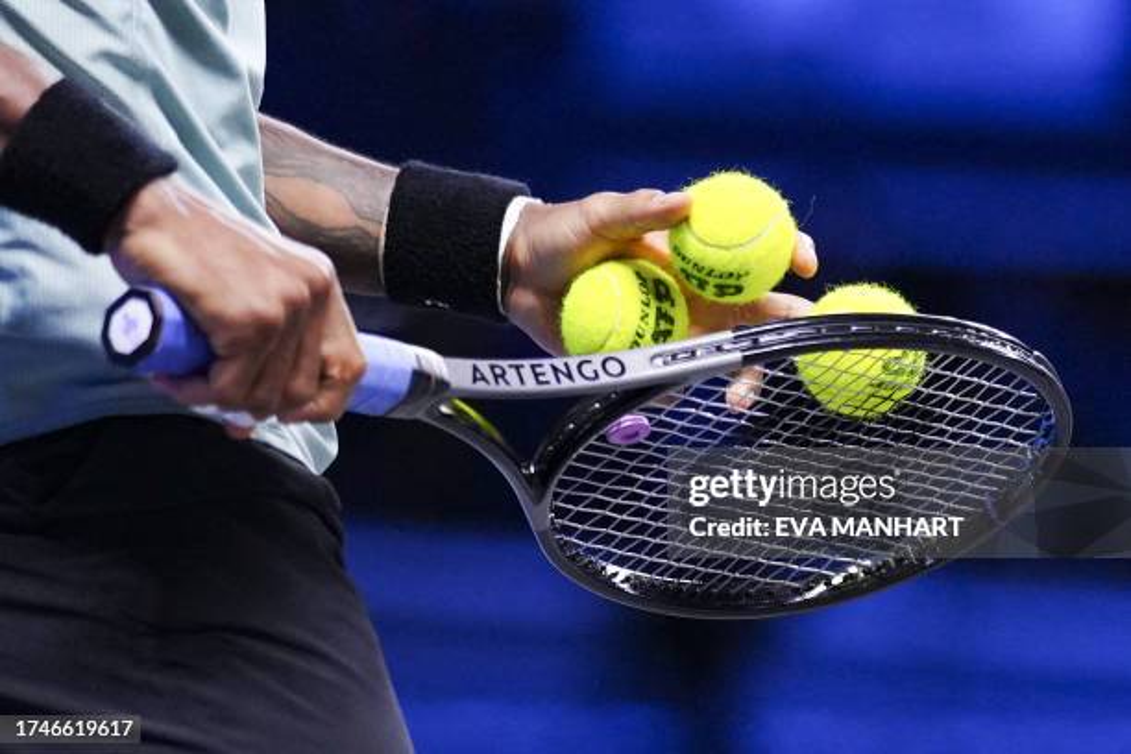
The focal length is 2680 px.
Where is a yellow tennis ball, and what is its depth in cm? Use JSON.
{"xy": [862, 366], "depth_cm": 138.6}
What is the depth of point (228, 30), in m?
1.272
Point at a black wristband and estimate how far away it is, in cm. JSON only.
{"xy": [446, 239], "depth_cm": 142.8}
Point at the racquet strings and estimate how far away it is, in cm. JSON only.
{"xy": [797, 437], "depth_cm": 144.1}
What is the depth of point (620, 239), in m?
1.401
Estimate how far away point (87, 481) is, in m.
1.190
